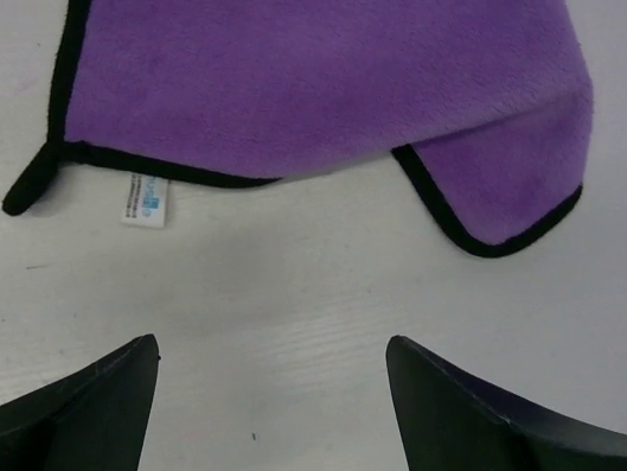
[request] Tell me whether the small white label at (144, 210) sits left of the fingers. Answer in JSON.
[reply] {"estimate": true}
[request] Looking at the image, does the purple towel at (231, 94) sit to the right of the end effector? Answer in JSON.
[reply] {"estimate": false}
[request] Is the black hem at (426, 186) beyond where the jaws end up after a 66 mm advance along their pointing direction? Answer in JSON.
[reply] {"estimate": true}
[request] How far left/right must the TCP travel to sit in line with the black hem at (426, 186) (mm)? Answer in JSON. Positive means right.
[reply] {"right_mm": 78}
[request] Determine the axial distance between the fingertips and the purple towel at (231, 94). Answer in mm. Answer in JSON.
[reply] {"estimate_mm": 128}
